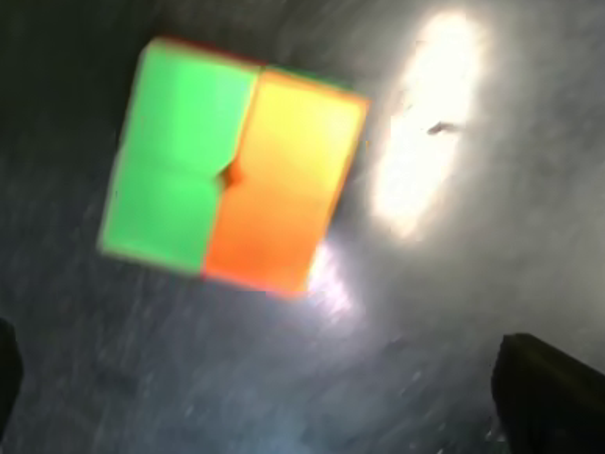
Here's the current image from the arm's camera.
Prompt: gripper-frame offset to the multicoloured cube seen at 232,183? Reply in plain English.
Response: To touch the multicoloured cube seen at 232,183, the robot must shift its gripper 0.9 cm to the left, 1.1 cm up and 4.0 cm forward.

